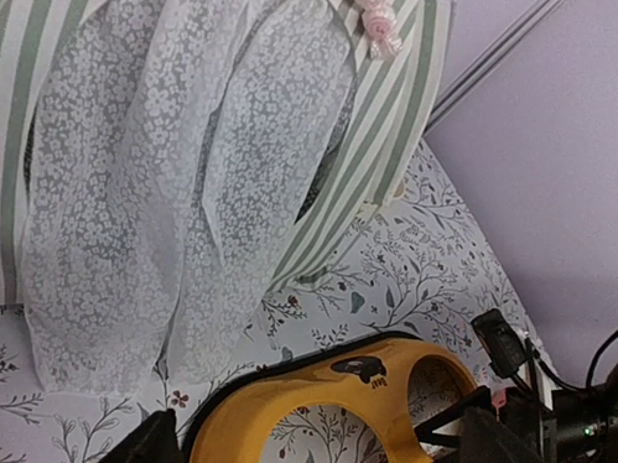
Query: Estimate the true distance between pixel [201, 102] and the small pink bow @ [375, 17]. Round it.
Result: 4 inches
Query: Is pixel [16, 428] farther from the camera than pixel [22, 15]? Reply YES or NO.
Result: YES
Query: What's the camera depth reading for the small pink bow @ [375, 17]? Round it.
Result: 9 inches
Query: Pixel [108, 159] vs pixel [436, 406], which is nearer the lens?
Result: pixel [108, 159]
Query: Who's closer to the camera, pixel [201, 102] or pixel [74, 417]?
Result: pixel [201, 102]
